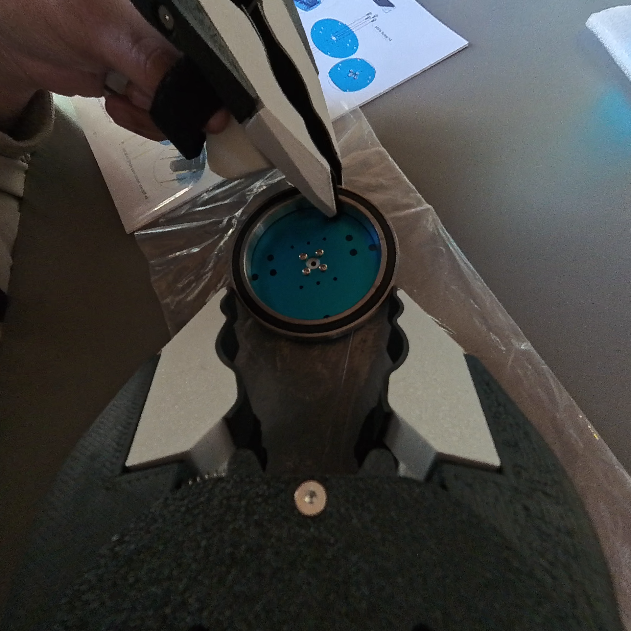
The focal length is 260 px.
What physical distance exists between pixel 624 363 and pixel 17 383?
335mm

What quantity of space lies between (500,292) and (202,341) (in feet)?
0.500

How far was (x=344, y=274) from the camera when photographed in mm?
153

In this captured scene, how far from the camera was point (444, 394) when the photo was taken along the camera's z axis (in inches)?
2.93

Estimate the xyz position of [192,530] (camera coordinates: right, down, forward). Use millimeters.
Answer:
(-21, 37, 45)

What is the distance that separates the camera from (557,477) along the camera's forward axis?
56mm

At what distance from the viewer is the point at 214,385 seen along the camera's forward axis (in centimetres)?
7.8

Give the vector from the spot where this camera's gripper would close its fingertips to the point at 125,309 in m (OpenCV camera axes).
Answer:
(-0.119, 0.011, 0.015)

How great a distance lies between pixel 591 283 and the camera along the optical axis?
142 millimetres

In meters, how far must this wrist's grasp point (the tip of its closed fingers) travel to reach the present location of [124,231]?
0.143

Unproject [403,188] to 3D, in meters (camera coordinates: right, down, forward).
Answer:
(0.057, -0.082, 0.171)

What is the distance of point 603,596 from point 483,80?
268mm

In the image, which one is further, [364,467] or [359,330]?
[359,330]

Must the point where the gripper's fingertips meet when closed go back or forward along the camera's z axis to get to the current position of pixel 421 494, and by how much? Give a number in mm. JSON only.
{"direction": "back", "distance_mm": 102}

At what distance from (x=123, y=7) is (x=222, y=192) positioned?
89 millimetres

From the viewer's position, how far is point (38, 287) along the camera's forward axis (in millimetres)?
179

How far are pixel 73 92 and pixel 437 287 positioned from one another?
23.6cm

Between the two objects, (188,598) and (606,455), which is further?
(606,455)

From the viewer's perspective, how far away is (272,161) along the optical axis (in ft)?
0.430

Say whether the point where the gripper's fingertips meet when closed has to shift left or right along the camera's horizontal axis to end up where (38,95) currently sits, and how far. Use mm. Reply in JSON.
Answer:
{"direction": "left", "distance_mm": 182}

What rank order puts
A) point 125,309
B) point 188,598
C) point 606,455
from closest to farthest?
point 188,598 → point 606,455 → point 125,309

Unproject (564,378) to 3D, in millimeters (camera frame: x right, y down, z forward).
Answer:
(123, 31, 131)

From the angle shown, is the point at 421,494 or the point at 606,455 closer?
the point at 421,494

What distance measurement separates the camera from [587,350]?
133 mm

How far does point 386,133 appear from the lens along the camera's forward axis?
18.5 centimetres

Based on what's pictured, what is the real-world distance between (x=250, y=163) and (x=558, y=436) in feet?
0.667

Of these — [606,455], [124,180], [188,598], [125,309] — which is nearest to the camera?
[188,598]
